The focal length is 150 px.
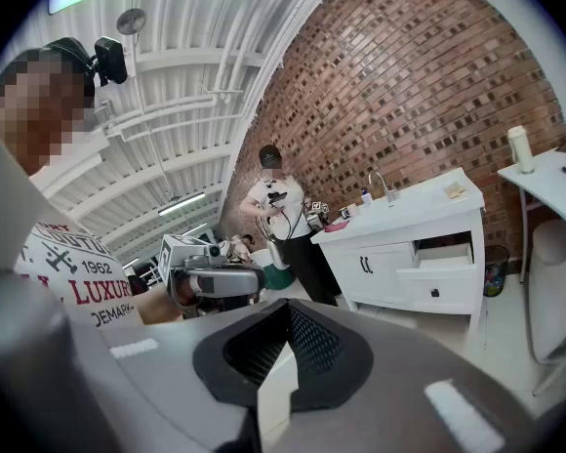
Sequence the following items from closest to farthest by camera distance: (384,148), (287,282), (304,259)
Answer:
(384,148)
(304,259)
(287,282)

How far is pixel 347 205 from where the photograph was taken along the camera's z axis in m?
1.484

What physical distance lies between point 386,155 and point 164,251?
1.387 metres

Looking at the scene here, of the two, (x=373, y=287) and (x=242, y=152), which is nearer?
(x=373, y=287)

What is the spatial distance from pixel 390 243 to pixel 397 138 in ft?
2.622

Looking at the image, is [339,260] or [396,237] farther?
[339,260]

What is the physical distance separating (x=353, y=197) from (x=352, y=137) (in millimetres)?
581

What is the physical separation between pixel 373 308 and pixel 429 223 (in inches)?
41.21

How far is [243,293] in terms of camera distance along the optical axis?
0.525 ft

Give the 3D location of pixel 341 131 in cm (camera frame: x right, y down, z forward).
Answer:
(51.8, -87.9, 115.8)

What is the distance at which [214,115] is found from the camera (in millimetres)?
2285

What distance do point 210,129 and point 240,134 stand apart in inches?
27.33

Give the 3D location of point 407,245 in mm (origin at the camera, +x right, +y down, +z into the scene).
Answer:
(662, 99, 630)

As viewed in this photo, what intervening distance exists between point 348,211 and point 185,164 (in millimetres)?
3586

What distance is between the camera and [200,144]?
9.624 ft

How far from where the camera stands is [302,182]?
6.275 feet

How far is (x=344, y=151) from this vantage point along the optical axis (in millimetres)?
1232

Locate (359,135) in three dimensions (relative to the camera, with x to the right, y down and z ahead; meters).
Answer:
(0.637, -0.784, 1.043)

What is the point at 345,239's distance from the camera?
973 millimetres

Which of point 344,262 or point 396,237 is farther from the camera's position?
point 344,262

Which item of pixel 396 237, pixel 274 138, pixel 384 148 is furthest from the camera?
pixel 274 138

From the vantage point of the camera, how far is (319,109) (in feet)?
3.966

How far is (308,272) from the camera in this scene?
4.566ft
